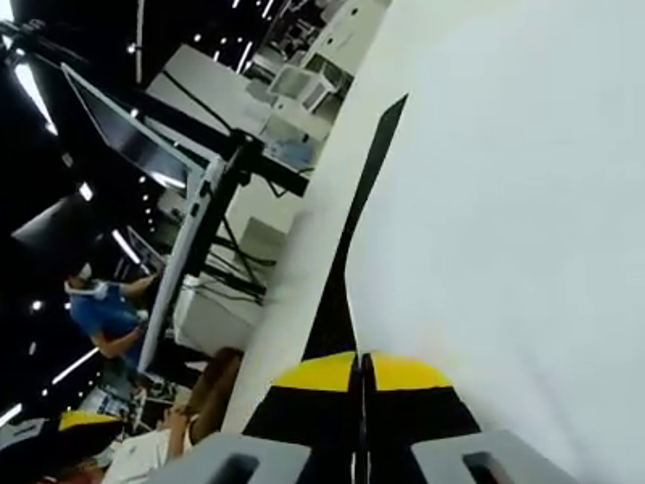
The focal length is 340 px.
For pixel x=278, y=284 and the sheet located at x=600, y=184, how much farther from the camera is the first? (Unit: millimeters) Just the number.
323
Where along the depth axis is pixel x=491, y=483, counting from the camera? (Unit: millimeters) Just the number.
51
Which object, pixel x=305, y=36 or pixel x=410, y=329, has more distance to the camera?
pixel x=305, y=36
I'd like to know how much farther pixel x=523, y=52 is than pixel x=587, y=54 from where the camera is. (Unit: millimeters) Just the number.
50
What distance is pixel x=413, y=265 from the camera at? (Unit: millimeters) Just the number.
182
